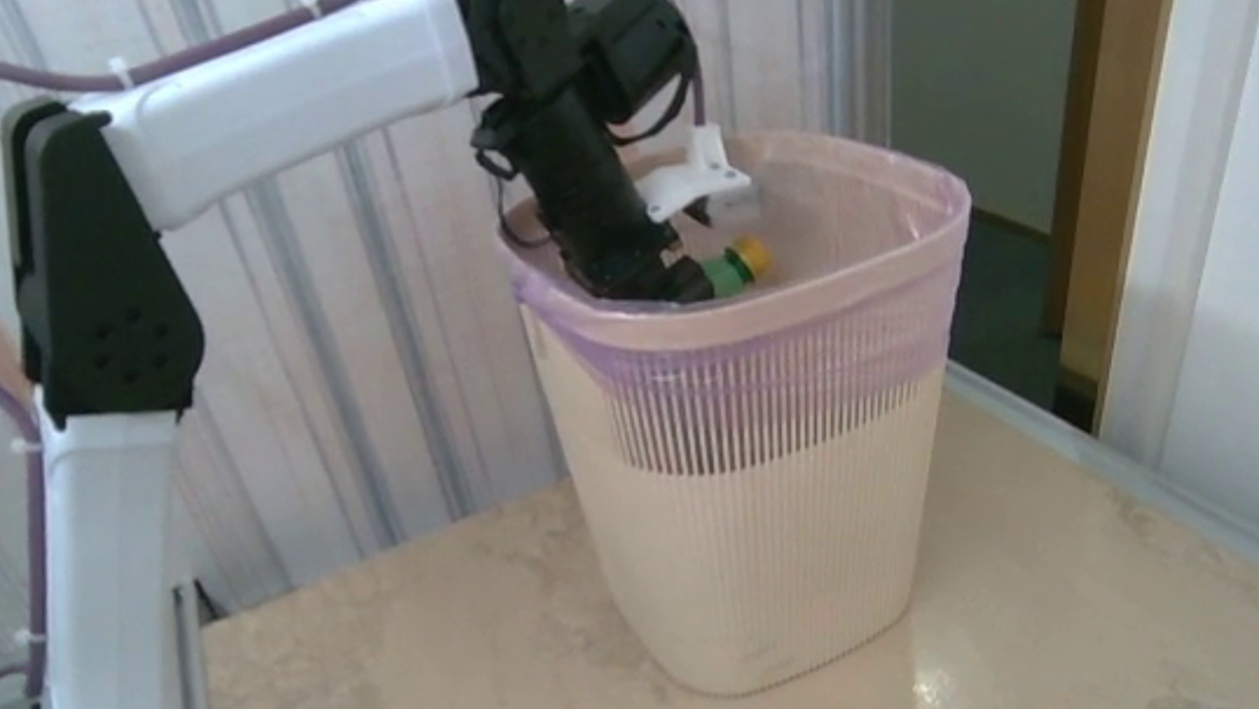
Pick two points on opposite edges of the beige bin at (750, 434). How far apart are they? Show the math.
Real size: about 24.2 cm
Opposite edges: (572, 470), (944, 349)
Apparent size = sqrt((944 - 572)^2 + (470 - 349)^2) = 391 px
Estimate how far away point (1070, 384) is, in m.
0.879
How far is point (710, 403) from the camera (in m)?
0.476
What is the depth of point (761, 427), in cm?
48.6
